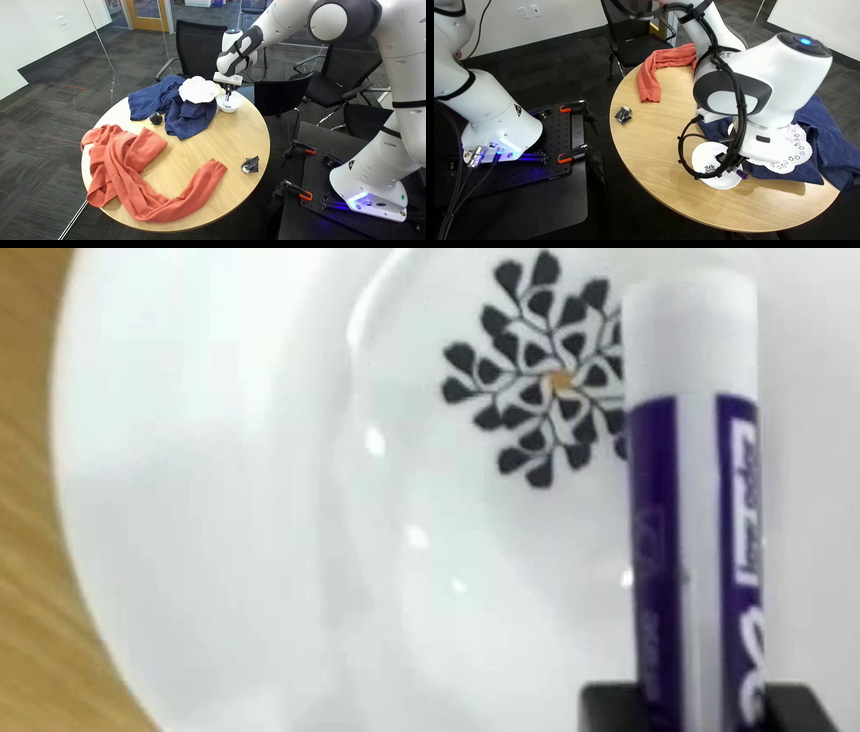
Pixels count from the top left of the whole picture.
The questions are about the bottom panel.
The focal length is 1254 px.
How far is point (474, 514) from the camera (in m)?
0.208
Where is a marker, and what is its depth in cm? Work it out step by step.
Location: (697, 558)
Endpoints: (633, 591), (760, 588)
Size in pixels = sqrt((760 - 633)^2 + (591 - 588)^2) = 127 px
True size ≈ 1.6 cm
Depth = focal length * true size / size in pixels = 1254 * 1.6 / 127 = 15.8 cm
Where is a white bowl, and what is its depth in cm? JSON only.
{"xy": [217, 457], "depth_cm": 17.2}
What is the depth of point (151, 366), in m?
0.160
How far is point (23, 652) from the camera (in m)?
0.241
